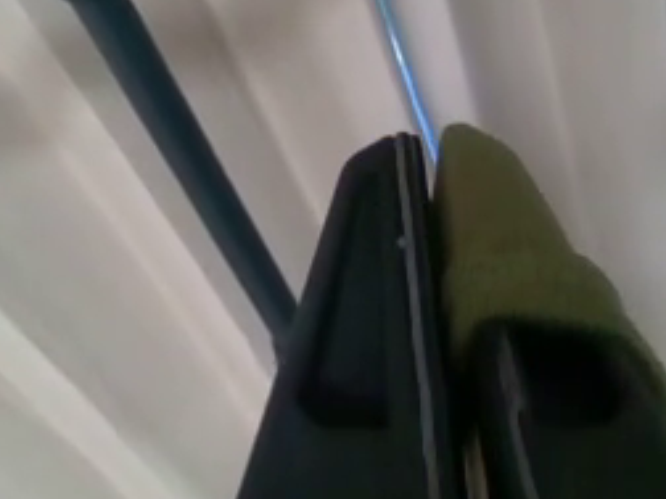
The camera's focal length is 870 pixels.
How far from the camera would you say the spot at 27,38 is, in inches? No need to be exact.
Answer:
22
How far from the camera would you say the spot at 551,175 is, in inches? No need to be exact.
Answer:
30
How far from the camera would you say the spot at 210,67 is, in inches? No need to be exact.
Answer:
24
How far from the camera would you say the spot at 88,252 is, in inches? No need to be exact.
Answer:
29
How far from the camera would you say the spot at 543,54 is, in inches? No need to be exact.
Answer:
26
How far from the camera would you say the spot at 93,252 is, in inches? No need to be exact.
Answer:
29
